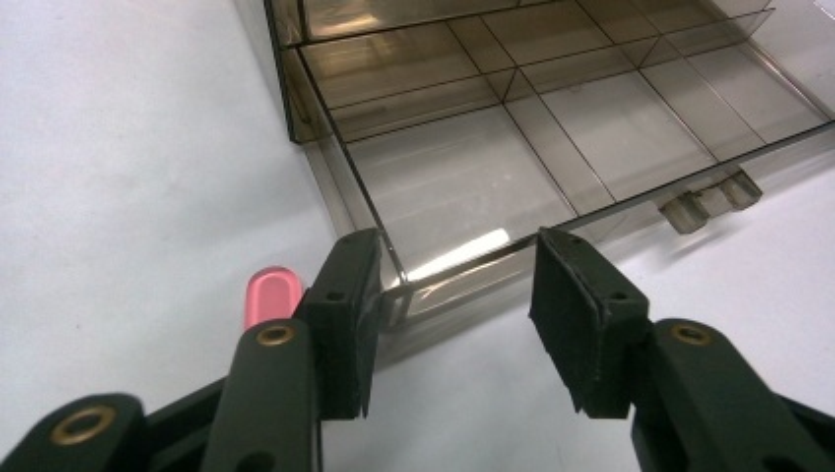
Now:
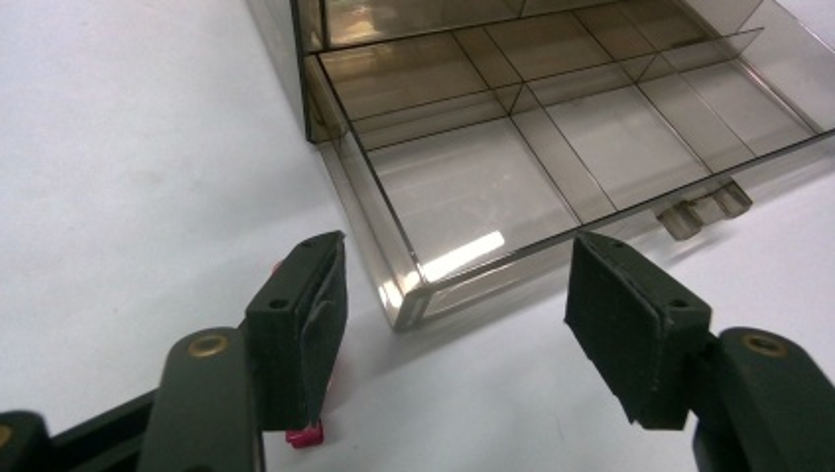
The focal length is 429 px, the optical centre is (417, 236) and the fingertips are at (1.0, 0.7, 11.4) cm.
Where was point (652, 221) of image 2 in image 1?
[654, 213]
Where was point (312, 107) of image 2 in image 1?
[296, 104]
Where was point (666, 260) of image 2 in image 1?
[671, 255]
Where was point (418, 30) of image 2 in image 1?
[409, 20]
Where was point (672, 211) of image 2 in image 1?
[676, 203]
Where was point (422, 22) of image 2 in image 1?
[413, 12]
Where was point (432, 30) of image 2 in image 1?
[424, 20]
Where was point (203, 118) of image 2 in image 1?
[182, 118]
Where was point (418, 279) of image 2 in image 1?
[397, 278]
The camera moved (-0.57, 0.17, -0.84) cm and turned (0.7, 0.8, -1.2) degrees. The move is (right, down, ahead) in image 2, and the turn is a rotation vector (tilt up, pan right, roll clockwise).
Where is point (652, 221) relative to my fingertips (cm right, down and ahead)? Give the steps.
Match in image 1: (654, 213)
Lens distortion: small
Without the rotation = (654, 213) rotated by (-0.7, -0.8, 1.2) degrees = (646, 223)
Shift in x = 646 − 652 = -6 px, too small to triangulate
Estimated depth ≈ 14.8 cm
Right of the camera = (x − centre x) × depth ÷ focal length = (652 − 417) × 14.8 ÷ 429 = 8.1 cm
Down from the camera = (y − centre y) × depth ÷ focal length = (221 − 236) × 14.8 ÷ 429 = -0.5 cm
From the fingertips = (right, down, depth) − fingertips = (8.1, -0.5, 14.8) − (1.0, 0.7, 11.4) = (7.1, -1.2, 3.4) cm
Between the fingers? no
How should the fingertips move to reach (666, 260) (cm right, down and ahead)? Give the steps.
Match in image 1: (671, 255)
Lens distortion: small
Without the rotation = (671, 255) rotated by (-0.7, -0.8, 1.2) degrees = (663, 265)
Shift in y = 265 − 260 = 5 px, too small to triangulate
Estimated depth ≈ 15.5 cm
Right of the camera = (x − centre x) × depth ÷ focal length = (666 − 417) × 15.5 ÷ 429 = 9.0 cm
Down from the camera = (y − centre y) × depth ÷ focal length = (260 − 236) × 15.5 ÷ 429 = 0.9 cm
From the fingertips = (right, down, depth) − fingertips = (9.0, 0.9, 15.5) − (1.0, 0.7, 11.4) = (8.0, 0.2, 4.1) cm
Between the fingers? no
